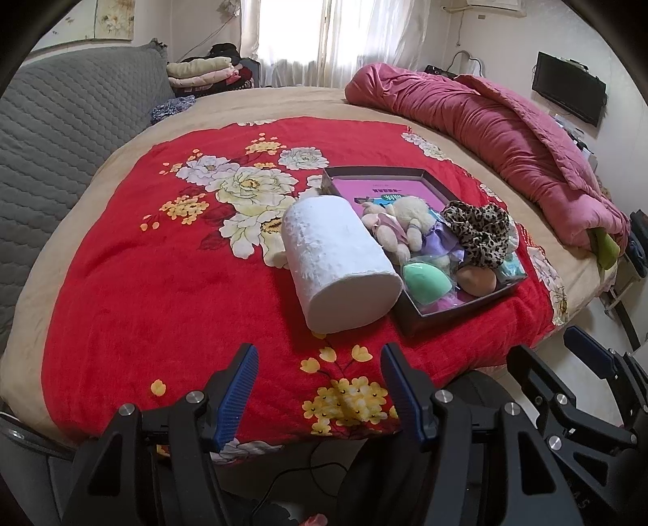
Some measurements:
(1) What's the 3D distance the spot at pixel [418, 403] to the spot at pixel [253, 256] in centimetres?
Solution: It's about 26.5 cm.
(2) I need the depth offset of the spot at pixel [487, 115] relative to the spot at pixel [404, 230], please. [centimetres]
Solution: 30.1 cm farther.
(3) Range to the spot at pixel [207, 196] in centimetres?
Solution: It's 38.5 cm away.
